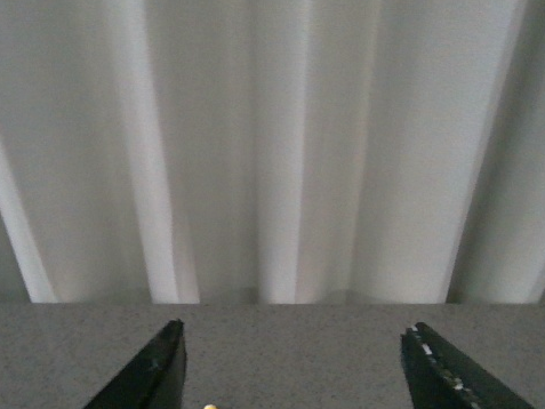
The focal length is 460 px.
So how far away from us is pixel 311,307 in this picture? roughly 568mm
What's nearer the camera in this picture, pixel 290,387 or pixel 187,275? pixel 290,387
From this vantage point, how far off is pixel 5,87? roughly 425mm
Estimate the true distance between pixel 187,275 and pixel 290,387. roughly 187mm
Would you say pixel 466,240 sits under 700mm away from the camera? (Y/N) Y
